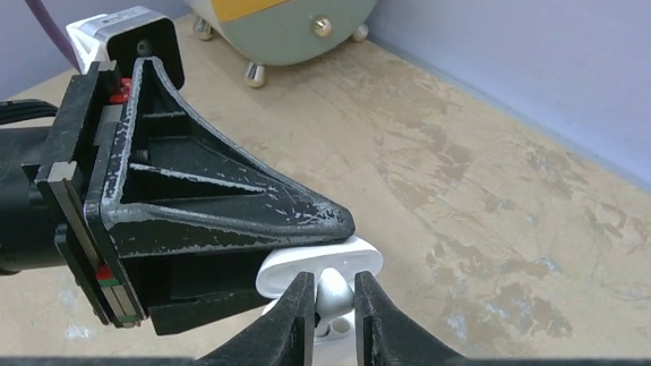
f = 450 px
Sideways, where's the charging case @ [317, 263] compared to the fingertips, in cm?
Left by 0.6 cm
